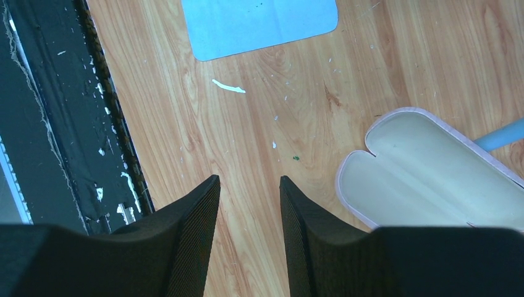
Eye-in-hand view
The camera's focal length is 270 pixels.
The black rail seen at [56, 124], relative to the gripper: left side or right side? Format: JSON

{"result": "left"}

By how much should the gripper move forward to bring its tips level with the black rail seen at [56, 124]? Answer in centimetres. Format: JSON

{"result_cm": 11.0}

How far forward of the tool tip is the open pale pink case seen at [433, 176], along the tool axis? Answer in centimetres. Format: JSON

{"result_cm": 5.9}

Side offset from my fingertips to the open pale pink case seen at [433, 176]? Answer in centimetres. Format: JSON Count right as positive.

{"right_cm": 17.0}

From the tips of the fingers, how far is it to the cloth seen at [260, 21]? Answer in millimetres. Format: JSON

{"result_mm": 170}

